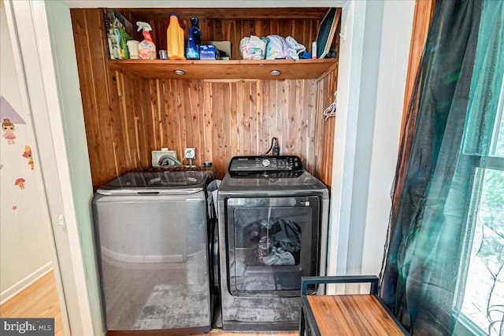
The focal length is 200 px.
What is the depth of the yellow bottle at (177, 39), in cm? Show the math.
Opposite edges: (174, 13), (176, 60)
Physical span ≈ 31.4 cm
Apparent span = √((176 - 174)² + (60 - 13)²) = 47 px
Distance from the camera = focal length × physical span / apparent span = 200 × 31.4 / 47 = 133.6 cm
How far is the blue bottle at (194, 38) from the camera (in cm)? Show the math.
Opposite edges: (196, 17), (192, 59)
Physical span ≈ 29.8 cm
Apparent span = √((196 - 192)² + (59 - 17)²) = 42 px
Distance from the camera = focal length × physical span / apparent span = 200 × 29.8 / 42 = 141.9 cm
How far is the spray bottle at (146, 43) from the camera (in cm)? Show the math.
Opposite edges: (144, 21), (147, 59)
Physical span ≈ 26.9 cm
Apparent span = √((147 - 144)² + (59 - 21)²) = 38 px
Distance from the camera = focal length × physical span / apparent span = 200 × 26.9 / 38 = 141.6 cm
